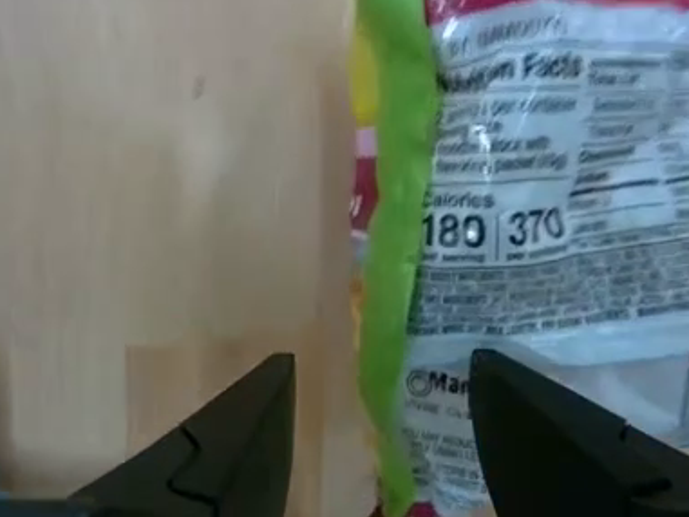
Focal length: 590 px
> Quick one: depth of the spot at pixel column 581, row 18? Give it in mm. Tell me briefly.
It's 96 millimetres away.
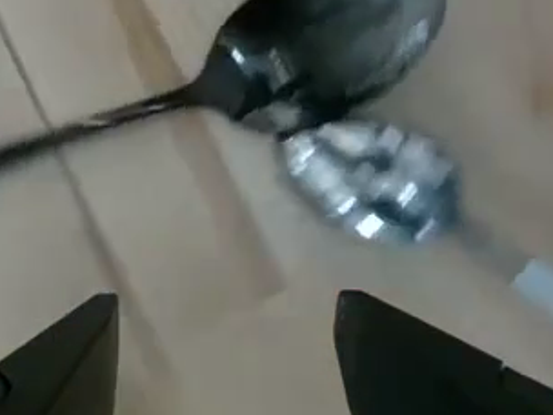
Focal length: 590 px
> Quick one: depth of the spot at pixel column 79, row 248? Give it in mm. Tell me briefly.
It's 171 millimetres away.
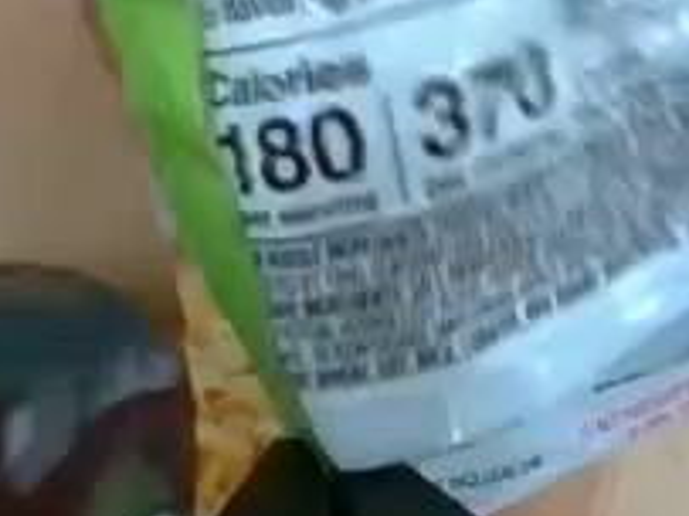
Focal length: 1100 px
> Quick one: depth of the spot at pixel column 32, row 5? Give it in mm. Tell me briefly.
It's 110 millimetres away.
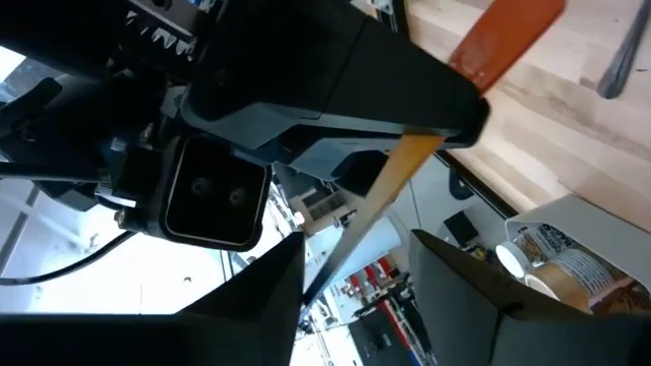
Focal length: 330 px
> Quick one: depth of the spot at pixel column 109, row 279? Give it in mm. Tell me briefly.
It's 3461 millimetres away.
